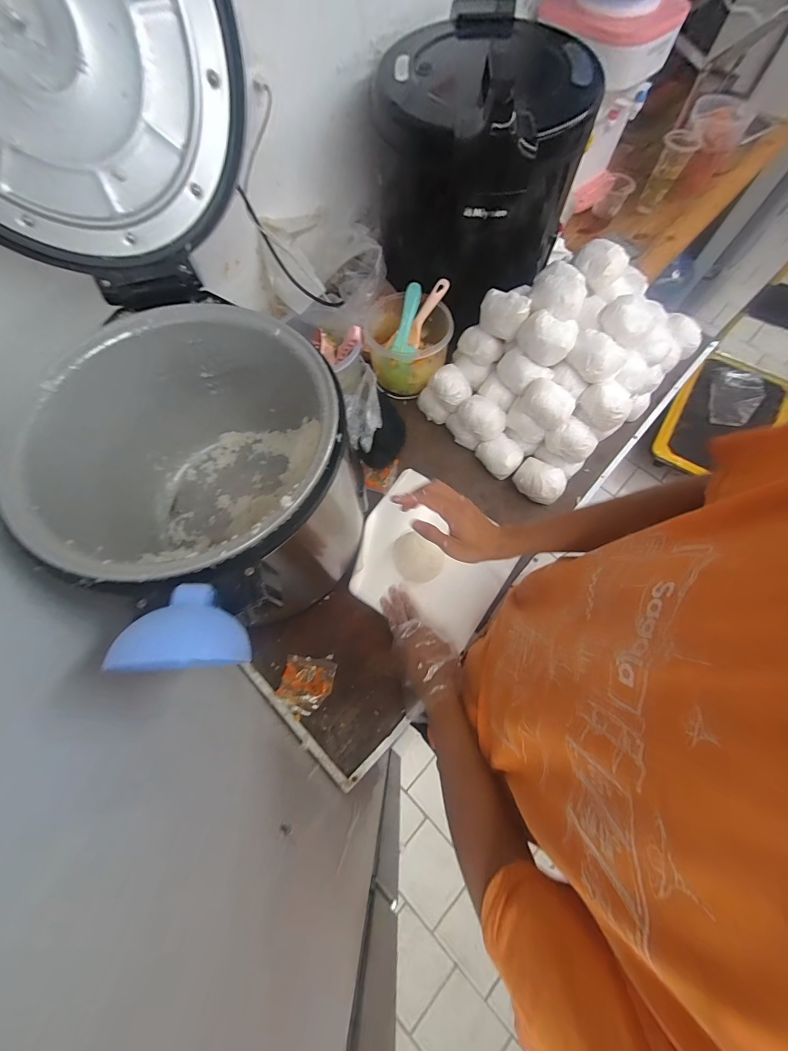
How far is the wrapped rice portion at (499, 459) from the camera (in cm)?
71.3
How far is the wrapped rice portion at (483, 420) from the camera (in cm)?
69.2
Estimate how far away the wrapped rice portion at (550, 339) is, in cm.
64.5
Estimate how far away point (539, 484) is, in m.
0.67
